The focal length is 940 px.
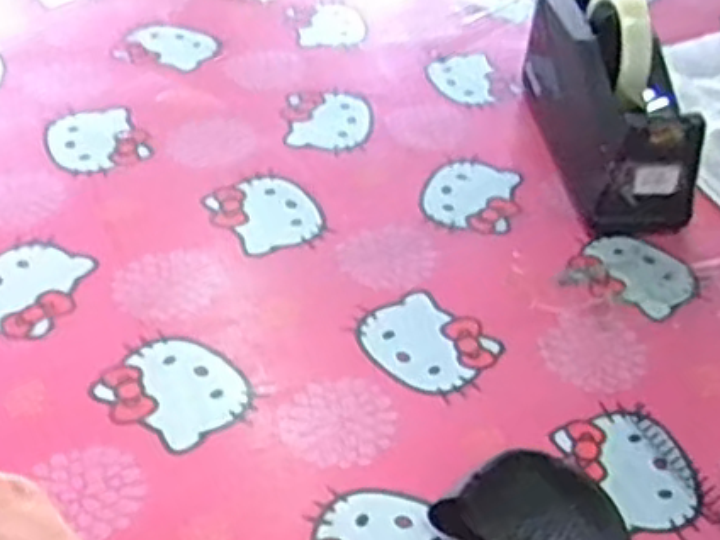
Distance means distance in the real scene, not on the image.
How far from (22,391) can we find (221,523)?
0.148m

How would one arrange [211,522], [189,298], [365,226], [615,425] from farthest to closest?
[365,226] > [189,298] > [615,425] > [211,522]

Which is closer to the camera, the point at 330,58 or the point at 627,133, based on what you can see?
the point at 627,133

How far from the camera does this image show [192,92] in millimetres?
774

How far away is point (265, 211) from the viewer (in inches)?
26.46

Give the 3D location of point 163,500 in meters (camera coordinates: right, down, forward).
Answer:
(-0.104, 0.122, 0.504)

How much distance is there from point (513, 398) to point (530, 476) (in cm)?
7.1

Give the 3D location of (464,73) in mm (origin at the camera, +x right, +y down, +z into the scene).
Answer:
(91, -171, 821)

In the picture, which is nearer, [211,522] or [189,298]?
[211,522]

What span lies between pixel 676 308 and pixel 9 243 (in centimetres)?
44.8

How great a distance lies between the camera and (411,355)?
0.584 m

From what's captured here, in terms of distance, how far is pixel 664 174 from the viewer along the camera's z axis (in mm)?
636

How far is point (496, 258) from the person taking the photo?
0.650 m

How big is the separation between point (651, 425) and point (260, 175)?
32.9 cm

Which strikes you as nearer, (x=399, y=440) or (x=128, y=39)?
(x=399, y=440)

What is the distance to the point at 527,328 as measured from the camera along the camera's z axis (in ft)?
1.972

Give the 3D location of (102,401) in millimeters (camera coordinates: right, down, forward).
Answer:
(-147, 75, 544)

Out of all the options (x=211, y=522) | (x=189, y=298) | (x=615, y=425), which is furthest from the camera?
(x=189, y=298)

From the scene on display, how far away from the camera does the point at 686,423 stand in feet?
1.818

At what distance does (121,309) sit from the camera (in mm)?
597

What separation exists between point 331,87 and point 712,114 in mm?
339

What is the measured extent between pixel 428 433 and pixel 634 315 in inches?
6.77

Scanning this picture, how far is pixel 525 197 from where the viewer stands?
701 millimetres
